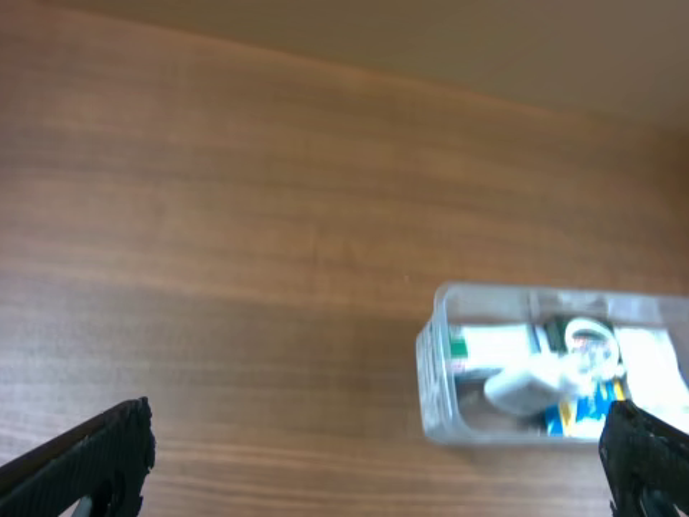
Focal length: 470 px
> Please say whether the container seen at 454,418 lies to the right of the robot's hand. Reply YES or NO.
YES
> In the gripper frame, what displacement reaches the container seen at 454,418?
5.8 cm right, 20.6 cm down, 20.8 cm forward
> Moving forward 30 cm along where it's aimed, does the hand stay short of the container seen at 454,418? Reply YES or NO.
NO
